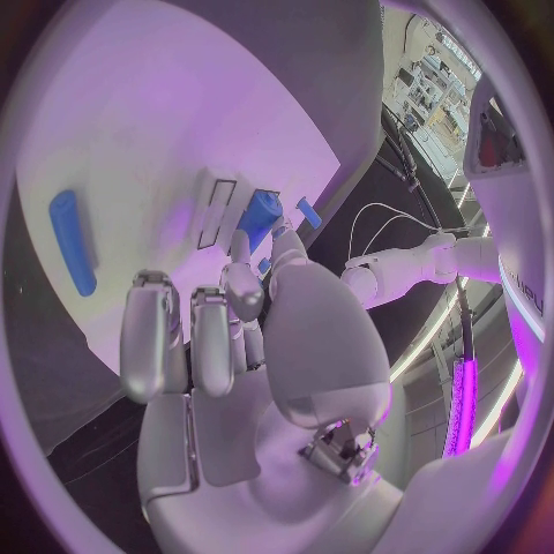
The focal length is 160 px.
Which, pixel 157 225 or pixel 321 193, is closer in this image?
pixel 157 225

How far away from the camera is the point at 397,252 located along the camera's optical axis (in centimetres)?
33.7

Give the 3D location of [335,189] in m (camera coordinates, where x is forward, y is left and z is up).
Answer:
(0.373, -0.169, 0.185)

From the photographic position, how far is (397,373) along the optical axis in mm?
1655

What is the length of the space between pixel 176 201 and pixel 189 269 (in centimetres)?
7.7

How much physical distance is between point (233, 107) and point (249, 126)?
19 mm

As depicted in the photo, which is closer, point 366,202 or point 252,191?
point 252,191

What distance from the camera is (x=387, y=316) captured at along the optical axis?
2.532 feet

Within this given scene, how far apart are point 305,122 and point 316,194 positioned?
172 millimetres

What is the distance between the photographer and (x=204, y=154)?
8.1 centimetres

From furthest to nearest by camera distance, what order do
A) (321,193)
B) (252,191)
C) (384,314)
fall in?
(384,314) > (321,193) > (252,191)

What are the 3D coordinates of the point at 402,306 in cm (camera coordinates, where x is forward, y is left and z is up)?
(71.6, -75.5, -14.1)

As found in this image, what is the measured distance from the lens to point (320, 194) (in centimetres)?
30.3

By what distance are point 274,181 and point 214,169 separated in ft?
0.262

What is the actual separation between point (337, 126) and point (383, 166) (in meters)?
0.569

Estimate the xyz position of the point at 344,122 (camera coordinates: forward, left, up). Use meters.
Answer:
(0.165, -0.102, 0.173)

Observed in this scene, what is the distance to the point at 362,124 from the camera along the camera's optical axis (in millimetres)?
203

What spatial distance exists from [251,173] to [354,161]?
1.115ft

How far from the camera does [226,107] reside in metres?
0.069

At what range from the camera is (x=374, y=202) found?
1.915 ft

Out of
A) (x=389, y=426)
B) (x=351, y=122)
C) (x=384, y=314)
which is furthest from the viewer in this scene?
(x=389, y=426)

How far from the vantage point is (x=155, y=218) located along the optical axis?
3.27 inches

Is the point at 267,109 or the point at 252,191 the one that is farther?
the point at 252,191
